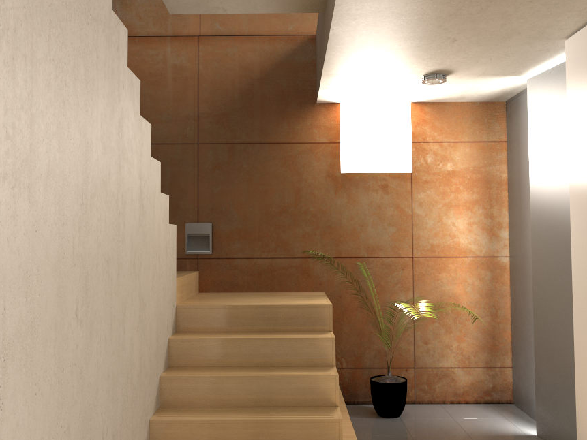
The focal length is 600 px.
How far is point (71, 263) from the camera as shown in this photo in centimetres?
212

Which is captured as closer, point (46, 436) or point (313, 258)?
point (46, 436)

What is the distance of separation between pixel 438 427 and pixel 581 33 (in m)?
2.80

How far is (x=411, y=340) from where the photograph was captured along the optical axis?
5.06 meters

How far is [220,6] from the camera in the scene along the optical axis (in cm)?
377

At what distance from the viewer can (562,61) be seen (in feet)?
13.1

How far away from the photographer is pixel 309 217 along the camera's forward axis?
509 centimetres

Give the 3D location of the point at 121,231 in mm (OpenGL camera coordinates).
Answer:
(-786, -54, -2748)

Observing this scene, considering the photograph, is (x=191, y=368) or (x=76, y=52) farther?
(x=191, y=368)

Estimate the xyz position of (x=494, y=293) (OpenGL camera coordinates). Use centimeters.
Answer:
(168, -62, -508)

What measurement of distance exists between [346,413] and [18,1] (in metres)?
3.22

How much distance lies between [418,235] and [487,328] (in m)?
0.96

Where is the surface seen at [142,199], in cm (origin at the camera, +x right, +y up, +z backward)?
(-79, 11, -316)

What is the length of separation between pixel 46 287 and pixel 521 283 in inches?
154

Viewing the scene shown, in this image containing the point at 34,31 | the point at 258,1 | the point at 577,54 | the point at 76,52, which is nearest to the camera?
the point at 34,31

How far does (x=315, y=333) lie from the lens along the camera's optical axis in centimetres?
398

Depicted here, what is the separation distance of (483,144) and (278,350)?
2594mm

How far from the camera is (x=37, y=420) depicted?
1839 millimetres

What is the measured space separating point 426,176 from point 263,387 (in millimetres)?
2433

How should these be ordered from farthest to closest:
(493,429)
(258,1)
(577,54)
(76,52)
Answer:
(493,429), (258,1), (577,54), (76,52)

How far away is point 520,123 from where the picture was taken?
15.8ft

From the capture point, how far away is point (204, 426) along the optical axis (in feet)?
10.8

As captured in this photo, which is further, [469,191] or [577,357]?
[469,191]
